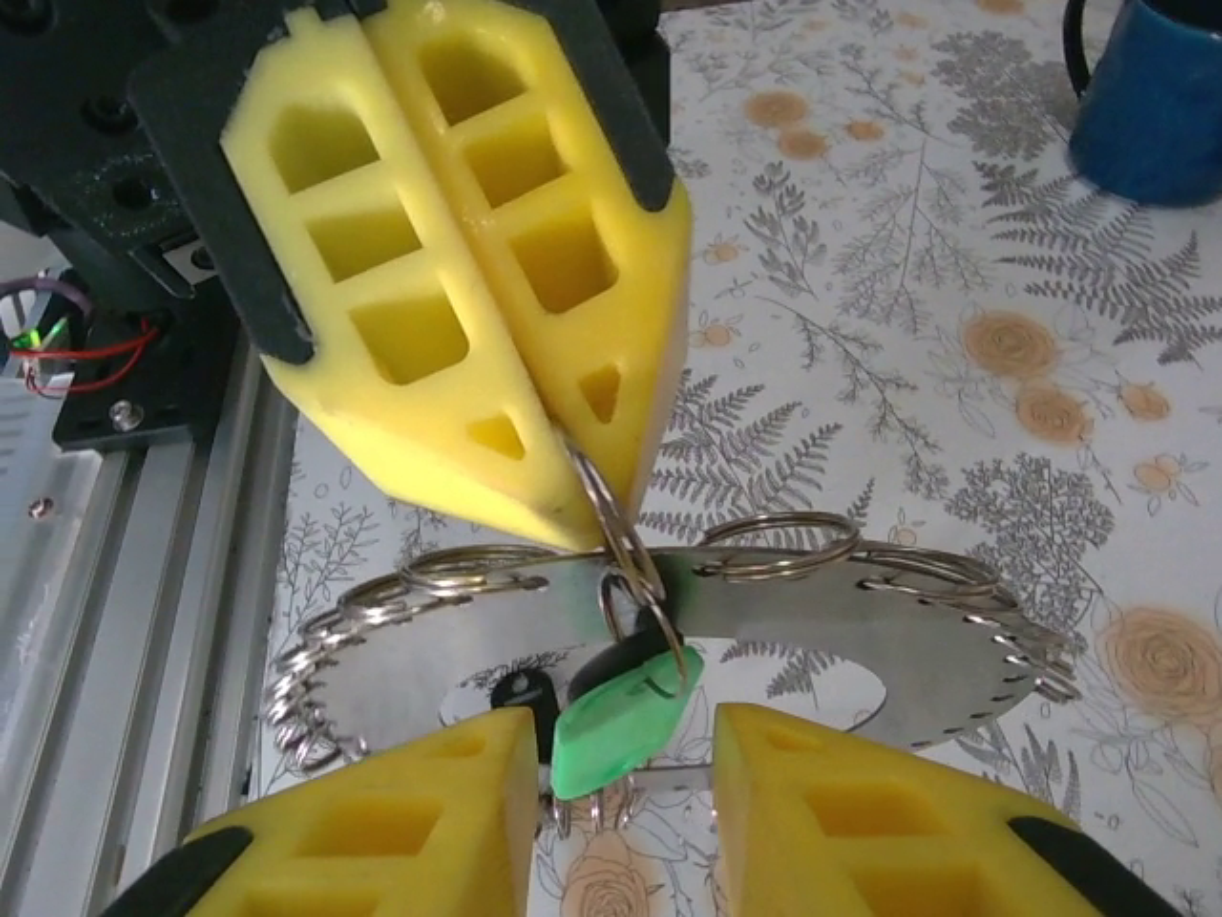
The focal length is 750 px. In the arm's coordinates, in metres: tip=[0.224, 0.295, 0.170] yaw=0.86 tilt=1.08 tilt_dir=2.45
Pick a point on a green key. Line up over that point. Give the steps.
Green key: pixel (621, 717)
Where the gripper would land: (629, 770)
Offset right in the image ≈ -0.002 m
Offset up in the image ≈ 0.007 m
Image right, in the arm's axes = (cos(yaw), sin(yaw)) = (cos(0.86), sin(0.86)) = (0.652, 0.758)
Image up, in the arm's axes = (-sin(yaw), cos(yaw)) = (-0.758, 0.652)
Move = offset right × image right + offset up × image up = -0.002 × (0.652, 0.758) + 0.007 × (-0.758, 0.652) = (-0.007, 0.003) m
New position = tip + move = (0.224, 0.295) + (-0.007, 0.003) = (0.217, 0.298) m
Length of the move = √((-0.007)² + 0.003²) = 0.008 m
Lined up already (within 0.02 m)? 0.008 < 0.02, so yes
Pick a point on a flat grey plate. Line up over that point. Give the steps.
Flat grey plate: pixel (917, 660)
Where the gripper would land: (629, 770)
Offset right in the image ≈ 0.044 m
Offset up in the image ≈ 0.015 m
Image right, in the arm's axes = (cos(yaw), sin(yaw)) = (cos(0.86), sin(0.86)) = (0.652, 0.758)
Image up, in the arm's axes = (-sin(yaw), cos(yaw)) = (-0.758, 0.652)
Move = offset right × image right + offset up × image up = 0.044 × (0.652, 0.758) + 0.015 × (-0.758, 0.652) = (0.017, 0.043) m
New position = tip + move = (0.224, 0.295) + (0.017, 0.043) = (0.241, 0.338) m
Length of the move = √(0.017² + 0.043²) = 0.046 m
Lined up already (within 0.02 m)? 0.046 ≥ 0.02, so no
